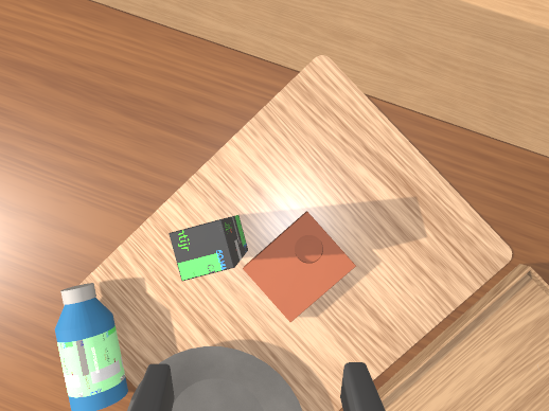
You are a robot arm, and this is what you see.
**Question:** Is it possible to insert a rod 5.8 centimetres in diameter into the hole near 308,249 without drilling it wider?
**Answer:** No

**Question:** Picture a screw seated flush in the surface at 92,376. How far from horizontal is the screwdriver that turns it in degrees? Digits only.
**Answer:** 67

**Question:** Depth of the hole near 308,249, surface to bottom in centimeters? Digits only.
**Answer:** 0.5

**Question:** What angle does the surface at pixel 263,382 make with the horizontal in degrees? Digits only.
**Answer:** 26

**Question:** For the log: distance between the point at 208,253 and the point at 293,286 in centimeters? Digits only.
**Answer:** 12.3

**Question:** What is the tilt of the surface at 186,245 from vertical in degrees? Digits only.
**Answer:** 90

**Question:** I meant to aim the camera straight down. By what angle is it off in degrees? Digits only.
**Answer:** 1

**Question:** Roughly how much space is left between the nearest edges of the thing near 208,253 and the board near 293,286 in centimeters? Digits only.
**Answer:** 0.9

